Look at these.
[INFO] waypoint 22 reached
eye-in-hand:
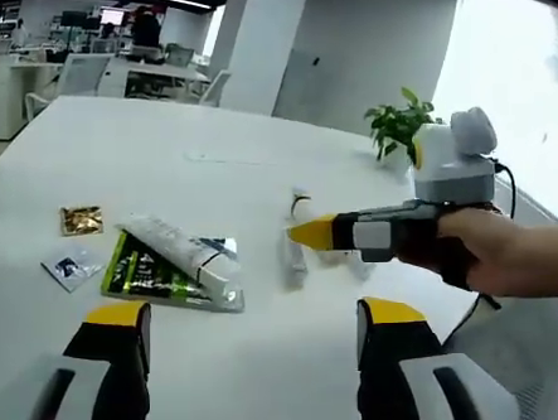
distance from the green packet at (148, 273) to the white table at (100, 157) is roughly 33.4 centimeters
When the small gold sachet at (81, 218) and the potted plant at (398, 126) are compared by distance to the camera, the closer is the small gold sachet.
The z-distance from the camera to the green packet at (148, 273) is 27.5 centimeters.
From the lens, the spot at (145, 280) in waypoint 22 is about 26.5 centimeters away.
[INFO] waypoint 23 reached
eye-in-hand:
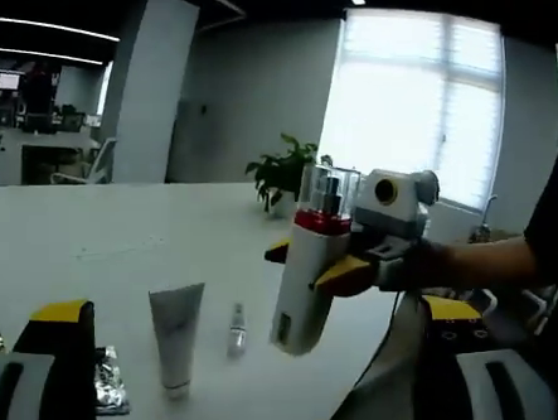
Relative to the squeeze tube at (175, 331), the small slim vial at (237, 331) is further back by 17.0 centimeters.
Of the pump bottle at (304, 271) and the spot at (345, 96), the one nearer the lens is the pump bottle at (304, 271).
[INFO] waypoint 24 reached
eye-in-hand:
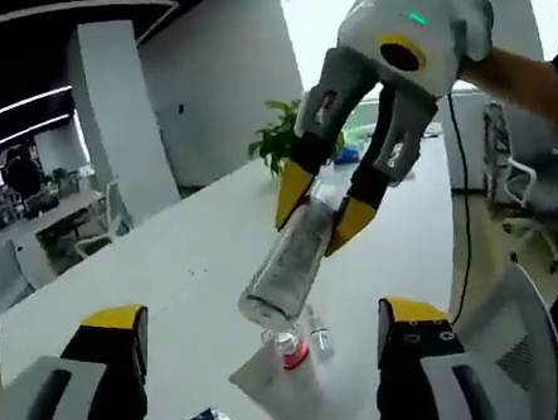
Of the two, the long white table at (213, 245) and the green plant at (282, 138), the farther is the green plant.
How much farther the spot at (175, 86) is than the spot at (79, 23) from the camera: 124.0 centimeters.
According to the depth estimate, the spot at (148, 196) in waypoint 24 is 288.1 centimeters from the camera.
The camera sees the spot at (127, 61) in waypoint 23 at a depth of 229.0 centimeters.
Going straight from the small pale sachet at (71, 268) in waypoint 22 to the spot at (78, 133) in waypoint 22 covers 46.2 centimeters.
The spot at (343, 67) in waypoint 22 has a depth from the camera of 304.8 centimeters.
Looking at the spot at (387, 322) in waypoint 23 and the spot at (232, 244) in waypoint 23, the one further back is the spot at (232, 244) in waypoint 23.
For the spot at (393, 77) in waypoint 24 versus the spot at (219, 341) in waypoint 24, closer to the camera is the spot at (393, 77) in waypoint 24.
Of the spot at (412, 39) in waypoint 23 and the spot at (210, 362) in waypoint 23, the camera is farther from the spot at (412, 39) in waypoint 23.
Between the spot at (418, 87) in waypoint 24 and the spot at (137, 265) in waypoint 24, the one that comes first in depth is the spot at (418, 87) in waypoint 24.
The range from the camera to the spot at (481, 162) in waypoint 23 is 182.6 centimeters.
